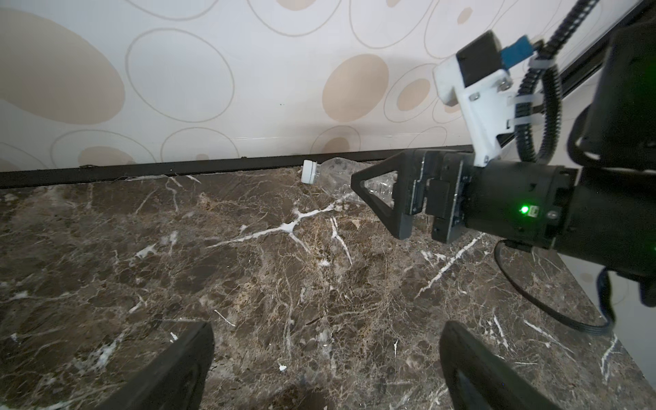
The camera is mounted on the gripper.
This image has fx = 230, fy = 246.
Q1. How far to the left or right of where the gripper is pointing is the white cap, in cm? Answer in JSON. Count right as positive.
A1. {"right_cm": -2.1}

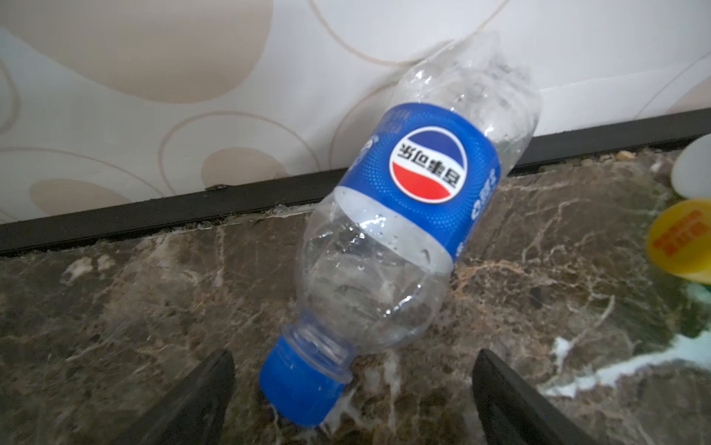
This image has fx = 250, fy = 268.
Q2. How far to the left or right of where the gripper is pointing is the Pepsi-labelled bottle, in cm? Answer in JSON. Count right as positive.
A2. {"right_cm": 1.3}

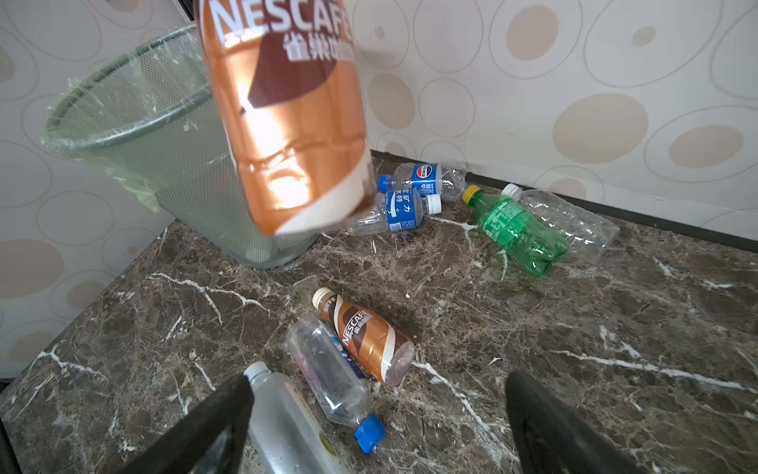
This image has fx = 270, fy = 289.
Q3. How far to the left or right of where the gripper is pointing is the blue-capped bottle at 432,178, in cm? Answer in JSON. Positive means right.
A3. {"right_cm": 9.6}

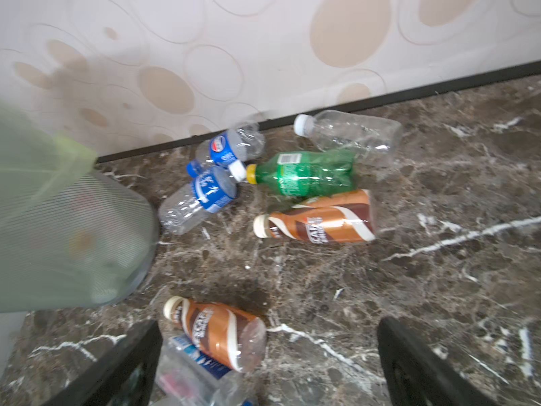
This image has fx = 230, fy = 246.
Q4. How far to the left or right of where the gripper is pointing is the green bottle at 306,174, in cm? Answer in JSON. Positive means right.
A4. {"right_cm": 5.4}

